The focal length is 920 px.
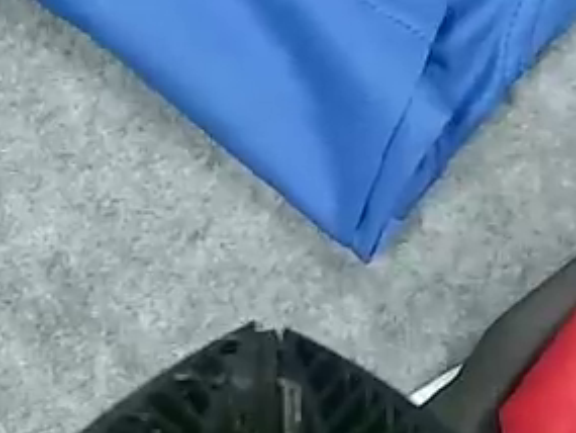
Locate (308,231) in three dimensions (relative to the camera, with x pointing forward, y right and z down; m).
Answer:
(0.283, 0.006, 0.005)

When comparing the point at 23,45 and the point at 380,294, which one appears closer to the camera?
the point at 23,45

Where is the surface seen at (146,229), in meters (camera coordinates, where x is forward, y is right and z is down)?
(0.273, -0.042, 0.004)

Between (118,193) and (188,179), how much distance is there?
0.021 m

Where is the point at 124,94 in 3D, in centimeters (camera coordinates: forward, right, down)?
(26.4, -4.6, -3.5)

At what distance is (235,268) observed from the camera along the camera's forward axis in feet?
0.922

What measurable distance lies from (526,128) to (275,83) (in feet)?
0.279

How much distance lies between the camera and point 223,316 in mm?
284

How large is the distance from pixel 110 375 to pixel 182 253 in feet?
0.142

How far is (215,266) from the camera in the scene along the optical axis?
28.0 cm

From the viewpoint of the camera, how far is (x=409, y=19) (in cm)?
26.0

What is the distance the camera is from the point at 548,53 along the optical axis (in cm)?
28.5

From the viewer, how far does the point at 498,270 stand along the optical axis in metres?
0.298

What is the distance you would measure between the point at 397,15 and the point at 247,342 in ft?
0.505

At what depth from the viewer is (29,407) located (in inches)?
10.96

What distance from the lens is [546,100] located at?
0.288 metres

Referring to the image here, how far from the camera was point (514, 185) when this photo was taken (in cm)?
29.3

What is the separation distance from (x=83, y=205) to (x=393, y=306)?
10.1 centimetres

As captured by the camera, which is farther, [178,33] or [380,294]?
[380,294]

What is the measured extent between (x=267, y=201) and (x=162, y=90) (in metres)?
0.046
